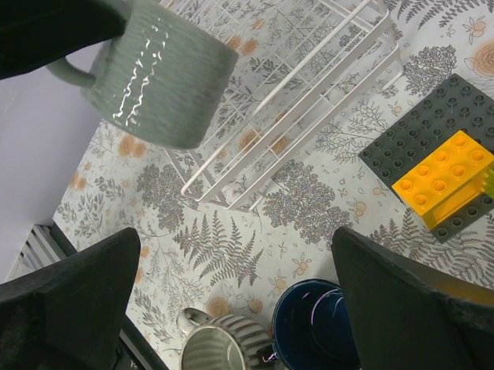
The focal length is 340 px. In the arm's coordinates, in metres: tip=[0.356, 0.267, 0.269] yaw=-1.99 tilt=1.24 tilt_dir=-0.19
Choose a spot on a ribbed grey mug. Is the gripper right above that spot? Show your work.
Ribbed grey mug: at (154, 84)
Where the gripper would land: (372, 268)
Error right in the picture ≈ -0.071 m
Error up in the picture ≈ 0.108 m
Picture right, in the arm's axes = (cos(yaw), sin(yaw)) = (cos(-1.99), sin(-1.99)) = (-0.407, -0.913)
Picture up, in the arm's axes = (-sin(yaw), cos(yaw)) = (0.913, -0.407)
Move = error right × picture right + error up × picture up = -0.071 × (-0.407, -0.913) + 0.108 × (0.913, -0.407) = (0.128, 0.021) m
Goal = tip + move = (0.356, 0.267) + (0.128, 0.021) = (0.484, 0.288) m
Length of the move = √(0.128² + 0.021²) = 0.130 m
Lined up (within 0.02 m)? 0.130 ≥ 0.02, so no
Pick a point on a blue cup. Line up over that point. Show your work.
Blue cup: at (313, 346)
Where the gripper would land: (372, 268)
Error right in the picture ≈ -0.064 m
Error up in the picture ≈ -0.079 m
Picture right, in the arm's axes = (cos(yaw), sin(yaw)) = (cos(-1.99), sin(-1.99)) = (-0.407, -0.913)
Picture up, in the arm's axes = (-sin(yaw), cos(yaw)) = (0.913, -0.407)
Move = error right × picture right + error up × picture up = -0.064 × (-0.407, -0.913) + (-0.079) × (0.913, -0.407) = (-0.046, 0.091) m
Goal = tip + move = (0.356, 0.267) + (-0.046, 0.091) = (0.310, 0.358) m
Length of the move = √((-0.046)² + 0.091²) = 0.102 m
Lined up already (within 0.02 m)? 0.102 ≥ 0.02, so no
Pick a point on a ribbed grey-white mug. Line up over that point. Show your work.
Ribbed grey-white mug: at (205, 360)
Where the gripper would land: (372, 268)
Error right in the picture ≈ -0.190 m
Error up in the picture ≈ -0.101 m
Picture right, in the arm's axes = (cos(yaw), sin(yaw)) = (cos(-1.99), sin(-1.99)) = (-0.407, -0.913)
Picture up, in the arm's axes = (-sin(yaw), cos(yaw)) = (0.913, -0.407)
Move = error right × picture right + error up × picture up = -0.190 × (-0.407, -0.913) + (-0.101) × (0.913, -0.407) = (-0.015, 0.215) m
Goal = tip + move = (0.356, 0.267) + (-0.015, 0.215) = (0.341, 0.482) m
Length of the move = √((-0.015)² + 0.215²) = 0.216 m
Lined up already (within 0.02 m)? 0.216 ≥ 0.02, so no
